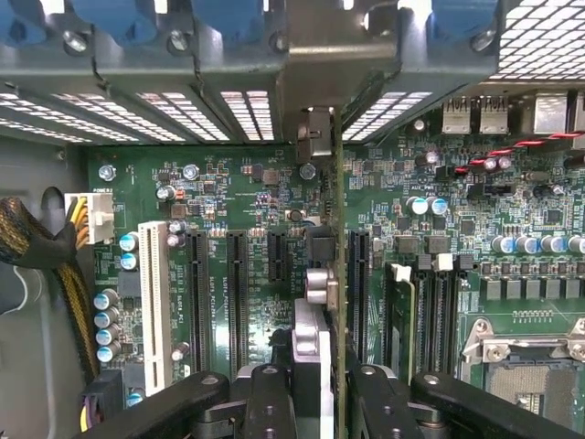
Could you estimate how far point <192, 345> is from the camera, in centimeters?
18.6 cm
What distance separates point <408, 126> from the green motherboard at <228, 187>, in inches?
3.7 in
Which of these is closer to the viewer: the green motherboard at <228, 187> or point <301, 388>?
Point <301, 388>
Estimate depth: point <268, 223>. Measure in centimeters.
18.4 cm
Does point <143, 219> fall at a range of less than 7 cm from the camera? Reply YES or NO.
NO
